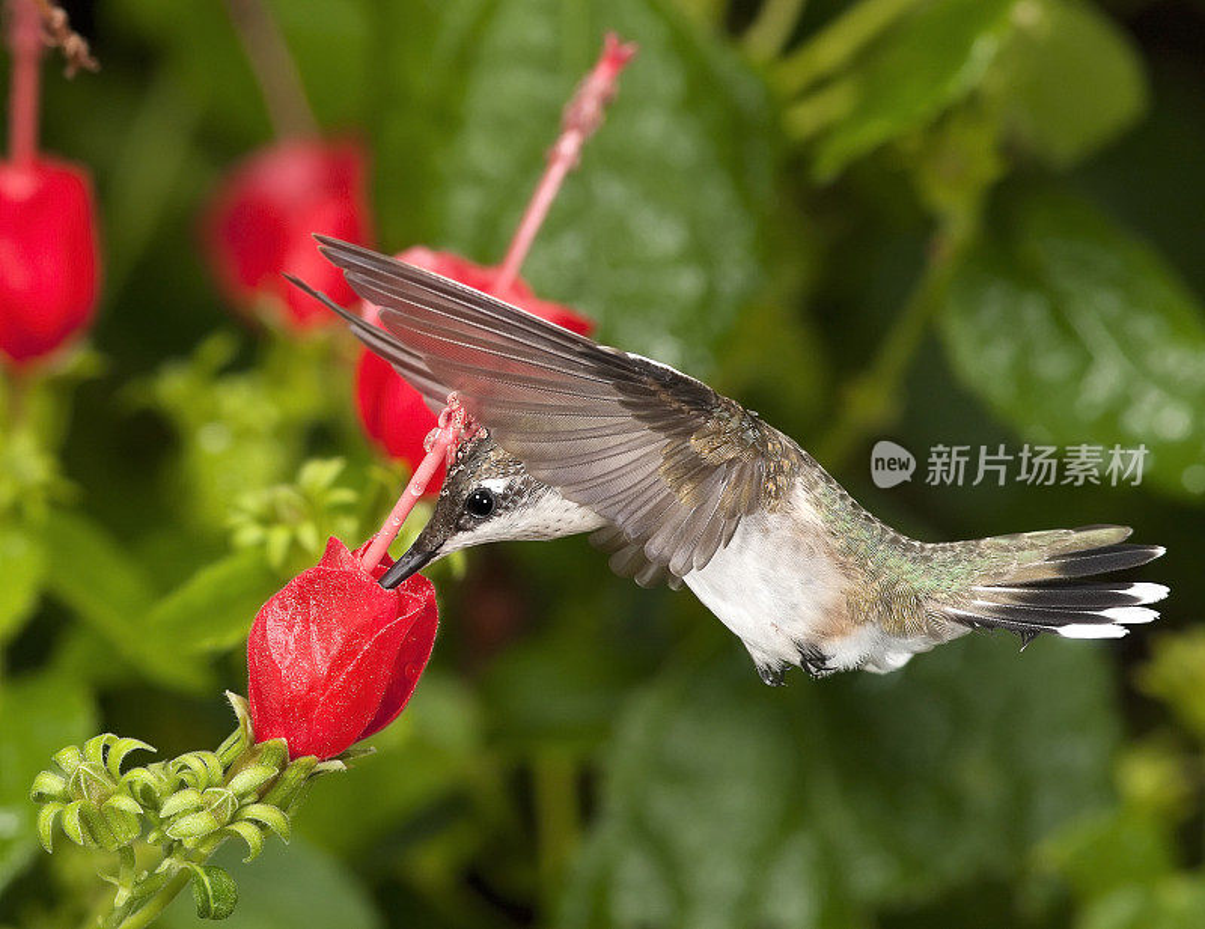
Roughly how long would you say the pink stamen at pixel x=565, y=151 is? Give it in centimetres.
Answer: ~3.2 centimetres
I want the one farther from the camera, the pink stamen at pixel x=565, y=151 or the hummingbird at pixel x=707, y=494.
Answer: the pink stamen
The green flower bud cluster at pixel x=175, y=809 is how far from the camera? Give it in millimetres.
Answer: ~243 millimetres
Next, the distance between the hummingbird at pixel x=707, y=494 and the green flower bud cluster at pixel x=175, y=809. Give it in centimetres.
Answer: ~7.0 centimetres
